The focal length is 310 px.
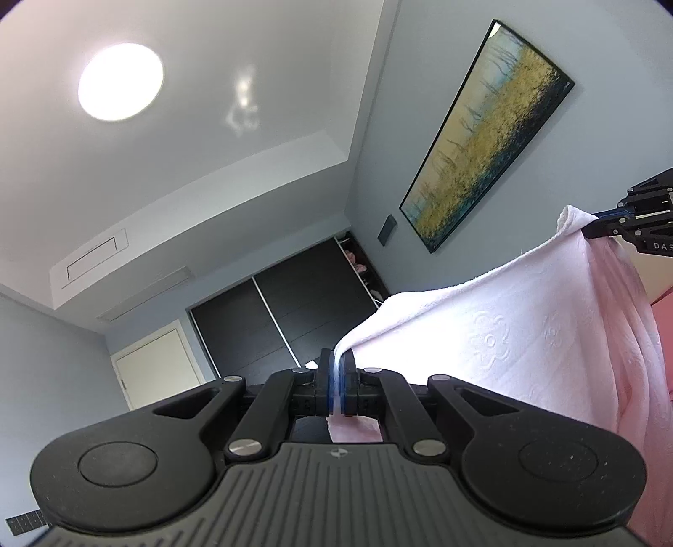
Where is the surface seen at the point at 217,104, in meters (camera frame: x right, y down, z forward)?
(-0.735, -1.073, 1.605)

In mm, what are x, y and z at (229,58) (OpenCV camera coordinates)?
(-599, -1217, 1334)

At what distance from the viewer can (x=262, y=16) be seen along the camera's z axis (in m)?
1.174

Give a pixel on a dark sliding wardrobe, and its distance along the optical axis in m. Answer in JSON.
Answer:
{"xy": [290, 320], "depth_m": 2.808}

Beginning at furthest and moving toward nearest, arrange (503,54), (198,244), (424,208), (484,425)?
(198,244) → (424,208) → (503,54) → (484,425)

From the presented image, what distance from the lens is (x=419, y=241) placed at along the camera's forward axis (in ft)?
7.031

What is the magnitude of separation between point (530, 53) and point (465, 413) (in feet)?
4.192

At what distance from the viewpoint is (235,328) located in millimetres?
2726

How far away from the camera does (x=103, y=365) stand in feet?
7.331

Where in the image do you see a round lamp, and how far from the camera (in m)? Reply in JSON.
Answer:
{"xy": [121, 83], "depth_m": 1.052}

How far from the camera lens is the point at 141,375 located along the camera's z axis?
2.413m

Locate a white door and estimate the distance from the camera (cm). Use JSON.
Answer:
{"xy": [156, 370], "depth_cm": 244.9}

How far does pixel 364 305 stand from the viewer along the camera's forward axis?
293.8 centimetres

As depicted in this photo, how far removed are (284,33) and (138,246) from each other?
170.6 centimetres

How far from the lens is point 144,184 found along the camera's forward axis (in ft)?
5.948

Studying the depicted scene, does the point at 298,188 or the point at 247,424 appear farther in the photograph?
the point at 298,188

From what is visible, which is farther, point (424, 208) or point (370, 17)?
point (424, 208)

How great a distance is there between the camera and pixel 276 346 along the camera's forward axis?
8.915 feet

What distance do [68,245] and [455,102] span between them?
8.887 feet

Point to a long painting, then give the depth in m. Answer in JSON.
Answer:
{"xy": [484, 135], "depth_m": 1.188}

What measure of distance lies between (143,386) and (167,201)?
1.674 meters
